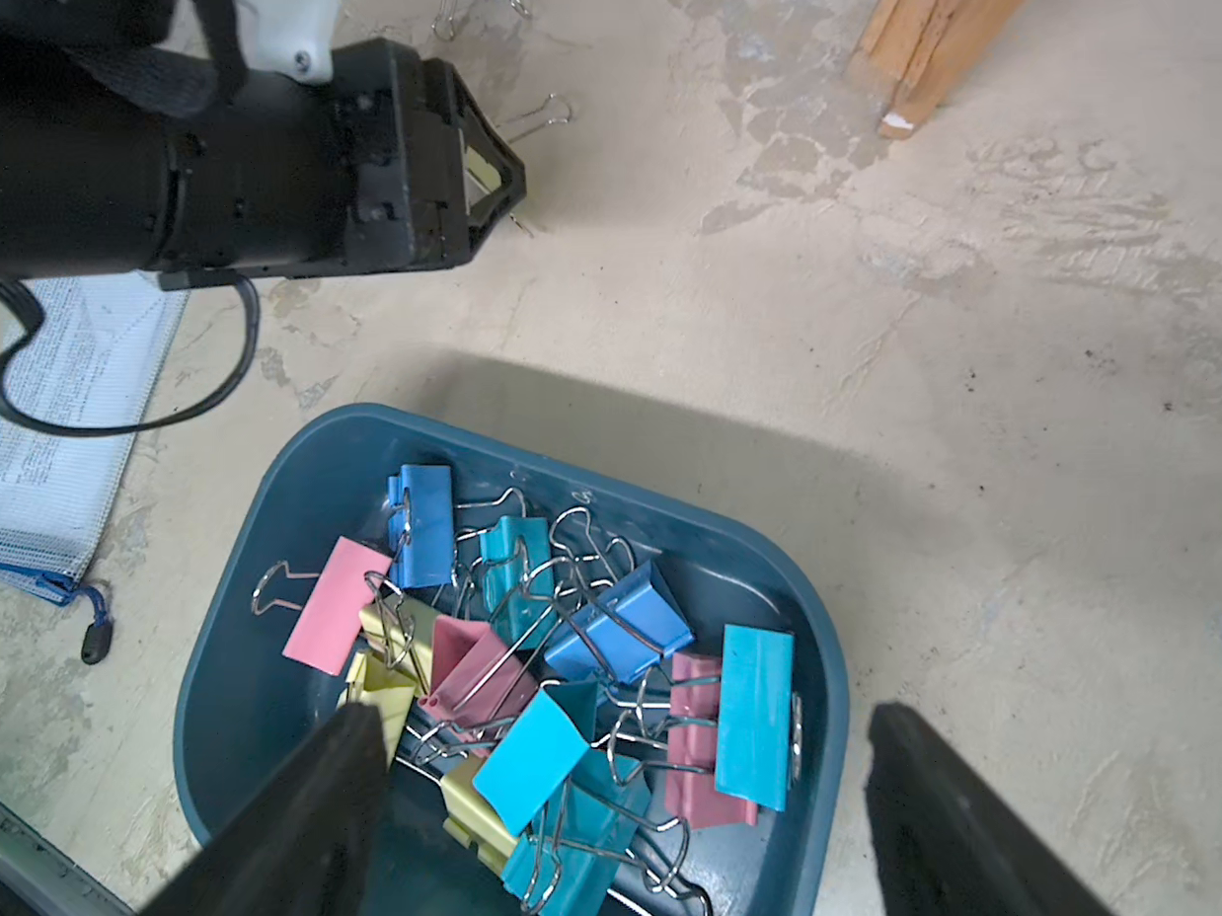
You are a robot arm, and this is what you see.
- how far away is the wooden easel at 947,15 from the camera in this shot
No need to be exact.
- About 262 millimeters.
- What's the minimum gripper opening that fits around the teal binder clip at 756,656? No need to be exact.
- About 24 millimeters.
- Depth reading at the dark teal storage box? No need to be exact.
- About 285 millimeters.
